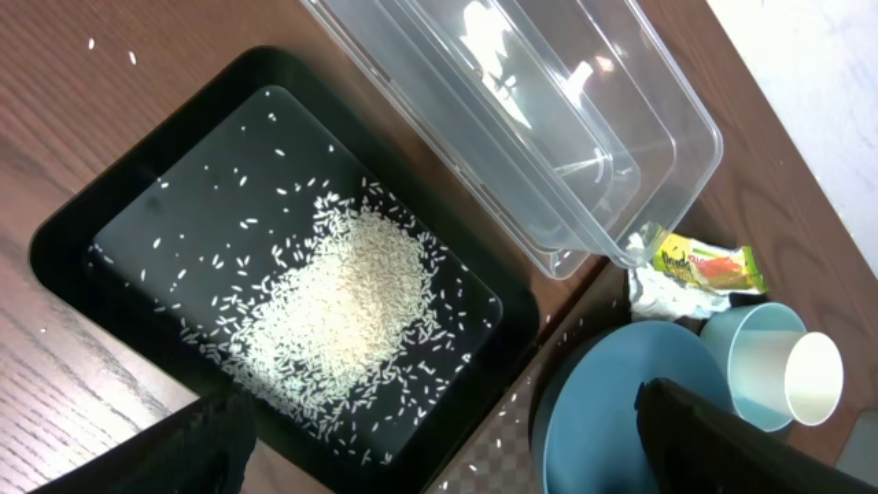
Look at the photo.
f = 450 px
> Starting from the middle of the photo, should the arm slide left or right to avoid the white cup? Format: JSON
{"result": "left"}
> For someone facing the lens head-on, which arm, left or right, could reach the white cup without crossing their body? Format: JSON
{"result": "left"}
